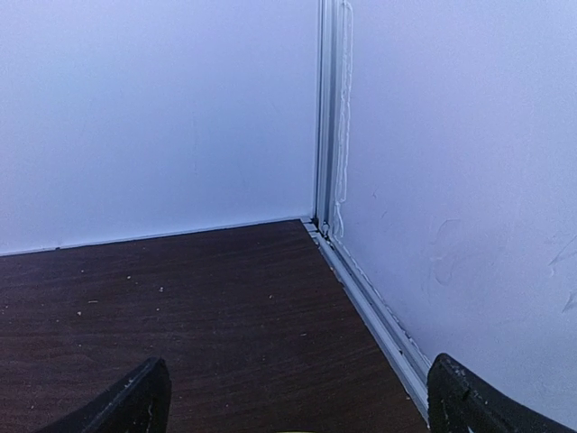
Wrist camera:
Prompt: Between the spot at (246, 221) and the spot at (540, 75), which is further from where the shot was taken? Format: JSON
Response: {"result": "spot at (246, 221)"}

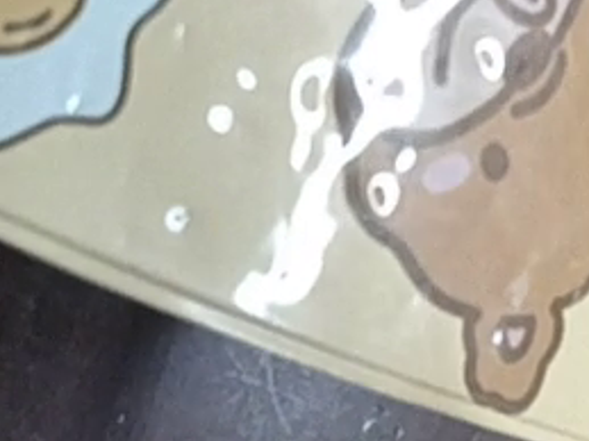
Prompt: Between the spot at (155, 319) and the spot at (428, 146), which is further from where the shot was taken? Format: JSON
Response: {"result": "spot at (155, 319)"}

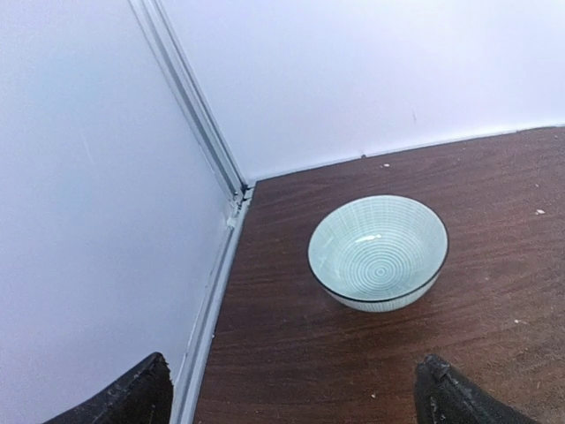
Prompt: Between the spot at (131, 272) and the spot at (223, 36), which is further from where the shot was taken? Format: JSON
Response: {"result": "spot at (223, 36)"}

